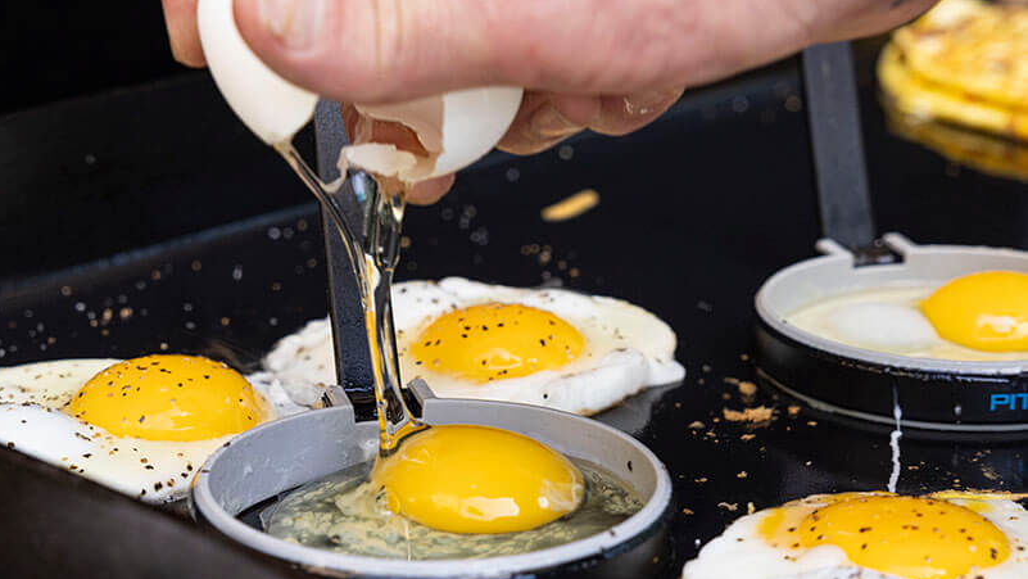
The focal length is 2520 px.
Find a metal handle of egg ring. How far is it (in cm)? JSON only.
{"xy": [340, 265], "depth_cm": 51.3}
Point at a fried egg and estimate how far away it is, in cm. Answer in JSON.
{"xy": [503, 347], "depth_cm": 56.3}
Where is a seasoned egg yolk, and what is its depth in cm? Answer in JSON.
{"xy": [893, 534], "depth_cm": 46.5}
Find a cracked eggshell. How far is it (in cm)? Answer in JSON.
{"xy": [295, 105], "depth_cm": 42.5}
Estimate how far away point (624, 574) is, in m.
0.448
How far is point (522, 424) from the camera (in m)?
0.497
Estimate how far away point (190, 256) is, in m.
0.660
